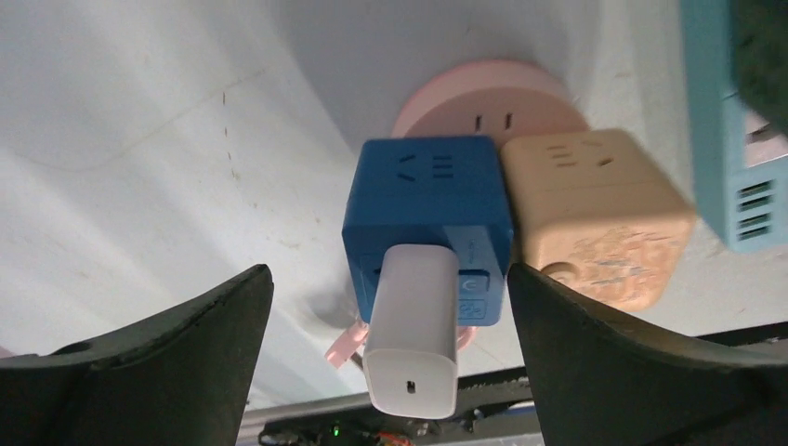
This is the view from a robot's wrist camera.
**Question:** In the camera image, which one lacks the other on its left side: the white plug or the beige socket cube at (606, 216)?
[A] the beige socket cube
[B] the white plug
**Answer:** B

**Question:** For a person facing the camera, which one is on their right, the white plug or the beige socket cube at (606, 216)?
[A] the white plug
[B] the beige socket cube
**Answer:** A

